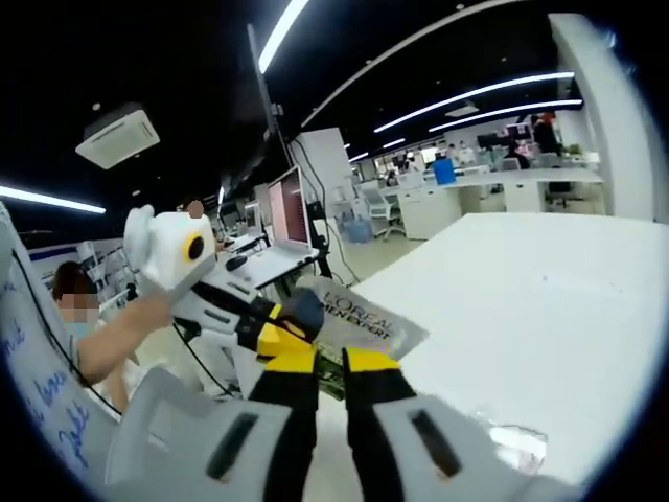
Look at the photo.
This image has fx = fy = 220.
<question>Compute the depth of the printed sachet near (355, 321) in camera coordinates. Give it in m. Roughly is fine.</question>
<answer>About 0.17 m from the camera.</answer>
<question>So how far away from us is point (274, 187) in this picture (m)? Roughly is fine.</question>
<answer>Roughly 0.75 m.</answer>
<question>How far from point (292, 204) is the printed sachet near (355, 321) (m)? Roughly is fine.</question>
<answer>That's roughly 0.52 m.</answer>
<question>I'd like the distance from the camera to point (491, 304). Give it in m. Roughly is fine.</question>
<answer>0.34 m, roughly.</answer>
<question>Looking at this photo, is point (297, 65) farther from the camera than point (494, 129)?</question>
<answer>No.</answer>
<question>Find the real distance, not the image one, between point (356, 221) and point (407, 340). Give it in m. Roughly is fine.</question>
<answer>3.46 m</answer>
<question>Does point (356, 221) appear closer to the camera than point (292, 204) in this picture?</question>
<answer>No.</answer>
<question>depth of point (407, 340)
Give it in m. Roughly is fine.</question>
<answer>Around 0.17 m.</answer>
